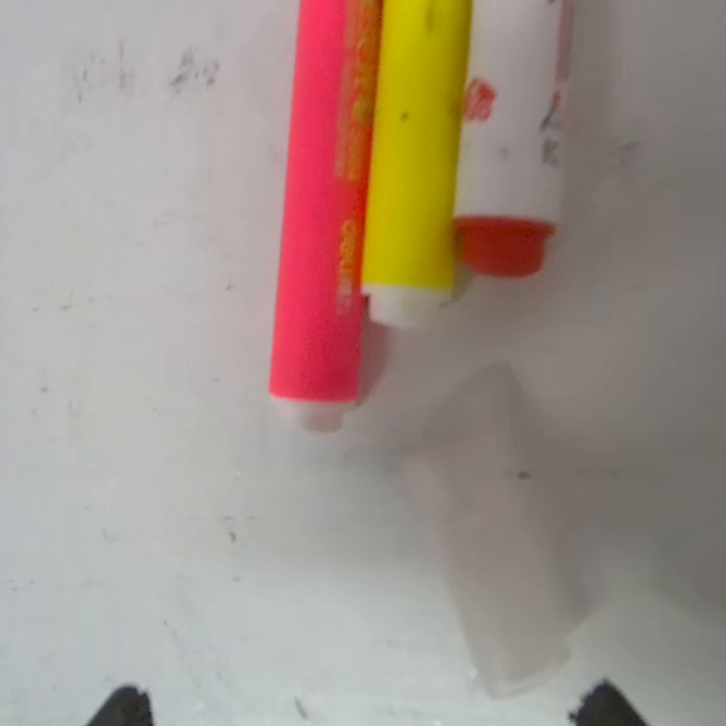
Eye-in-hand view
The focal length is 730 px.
If someone looks at a mirrored copy of this photo, which side, right or left, should they search for the white-barrelled pen at (523,2)?
1. right
2. left

2.

Sliding the pink pen at (328,116) toward the white-barrelled pen at (523,2)? Push it left or right, as the camera sees it?
1. right
2. left

1.

When swapping the loose translucent cap at (496,556) and the pink pen at (328,116), which object travels toward the left of the frame: the pink pen at (328,116) or the loose translucent cap at (496,556)?
1. the pink pen
2. the loose translucent cap

2.

The loose translucent cap at (496,556) sits toward which compass direction, west or east, if this photo was taken with the camera level and looking south?
1. east
2. west

2.

